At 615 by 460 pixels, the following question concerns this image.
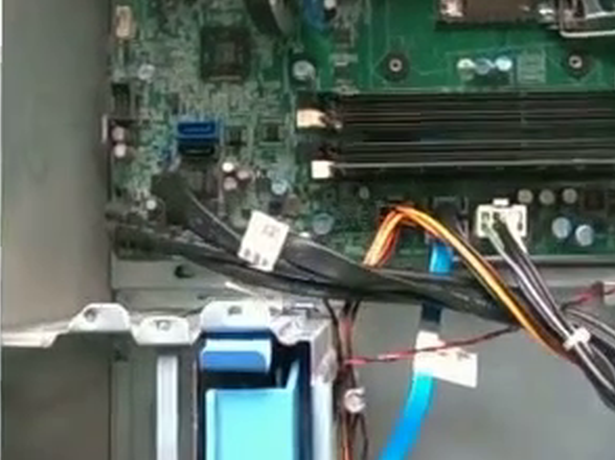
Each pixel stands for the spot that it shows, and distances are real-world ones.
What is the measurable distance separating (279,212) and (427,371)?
0.096 m

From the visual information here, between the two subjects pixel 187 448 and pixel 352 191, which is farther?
pixel 352 191

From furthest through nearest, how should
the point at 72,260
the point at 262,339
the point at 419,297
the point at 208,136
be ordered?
the point at 208,136, the point at 72,260, the point at 419,297, the point at 262,339

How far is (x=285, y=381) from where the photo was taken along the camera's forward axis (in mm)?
216

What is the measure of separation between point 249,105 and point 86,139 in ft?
0.222

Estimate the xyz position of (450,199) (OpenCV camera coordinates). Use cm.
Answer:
(5.5, -1.2, 31.7)

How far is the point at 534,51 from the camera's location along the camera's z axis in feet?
1.113

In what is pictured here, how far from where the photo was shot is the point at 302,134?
342 millimetres

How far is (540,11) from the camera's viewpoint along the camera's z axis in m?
0.338

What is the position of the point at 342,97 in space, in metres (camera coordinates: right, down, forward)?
(0.014, -0.054, 0.339)

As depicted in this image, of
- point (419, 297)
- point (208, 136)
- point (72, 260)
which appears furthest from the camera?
point (208, 136)

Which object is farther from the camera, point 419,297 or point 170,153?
point 170,153

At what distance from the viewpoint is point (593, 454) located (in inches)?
13.77

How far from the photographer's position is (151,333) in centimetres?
20.6

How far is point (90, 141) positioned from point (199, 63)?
5.6cm

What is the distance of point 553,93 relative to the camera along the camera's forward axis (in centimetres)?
33.2

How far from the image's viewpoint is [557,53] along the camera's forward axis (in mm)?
338

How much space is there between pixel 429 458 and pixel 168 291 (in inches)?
5.25

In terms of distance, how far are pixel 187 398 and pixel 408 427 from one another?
10.5 cm

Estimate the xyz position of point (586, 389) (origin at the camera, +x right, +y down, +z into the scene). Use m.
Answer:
(0.120, 0.069, 0.351)

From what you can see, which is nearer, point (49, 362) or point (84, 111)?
point (49, 362)

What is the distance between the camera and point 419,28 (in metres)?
0.344

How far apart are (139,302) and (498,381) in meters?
0.158
